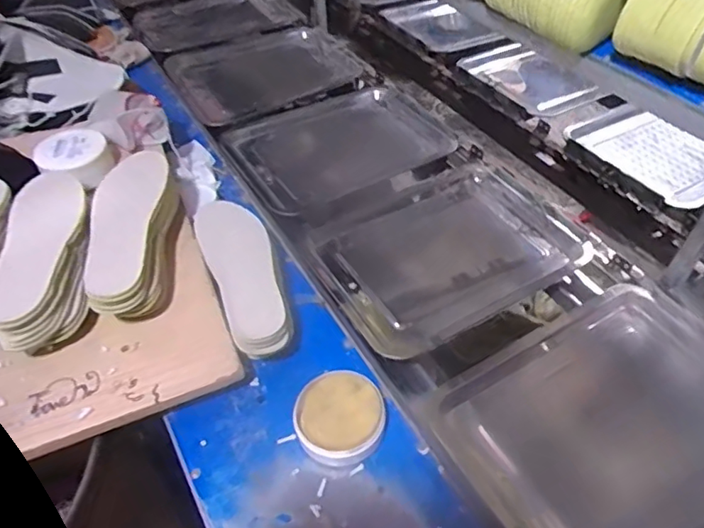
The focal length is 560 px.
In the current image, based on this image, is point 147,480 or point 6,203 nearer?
point 6,203

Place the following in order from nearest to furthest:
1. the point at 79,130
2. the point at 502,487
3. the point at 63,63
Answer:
the point at 502,487
the point at 79,130
the point at 63,63

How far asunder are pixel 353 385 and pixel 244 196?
46.8 centimetres

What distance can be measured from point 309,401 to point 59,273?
0.33 m

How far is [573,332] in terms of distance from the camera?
70.5cm

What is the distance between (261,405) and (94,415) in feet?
0.61

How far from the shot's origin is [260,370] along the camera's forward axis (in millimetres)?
720

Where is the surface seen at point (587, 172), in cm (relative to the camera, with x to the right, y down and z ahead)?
(39.7, -15.4, 94.0)

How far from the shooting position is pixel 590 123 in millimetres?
1046

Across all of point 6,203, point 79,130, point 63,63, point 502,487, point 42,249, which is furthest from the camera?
point 63,63

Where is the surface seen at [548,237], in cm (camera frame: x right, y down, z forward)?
(29.0, -3.9, 82.2)

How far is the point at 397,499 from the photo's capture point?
59.9cm

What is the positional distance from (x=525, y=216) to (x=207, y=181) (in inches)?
21.32

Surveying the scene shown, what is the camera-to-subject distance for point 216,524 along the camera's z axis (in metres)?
0.58

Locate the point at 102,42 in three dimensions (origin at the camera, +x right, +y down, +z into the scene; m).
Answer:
(-0.611, -0.544, 1.383)

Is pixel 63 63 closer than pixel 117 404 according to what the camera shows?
No

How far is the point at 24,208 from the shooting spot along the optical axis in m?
0.75

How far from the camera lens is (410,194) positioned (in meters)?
0.88

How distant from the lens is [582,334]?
711mm

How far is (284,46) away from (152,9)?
418 mm

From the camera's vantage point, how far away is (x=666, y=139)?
101.8 cm

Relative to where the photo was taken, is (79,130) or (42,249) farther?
(79,130)

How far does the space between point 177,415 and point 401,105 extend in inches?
28.50
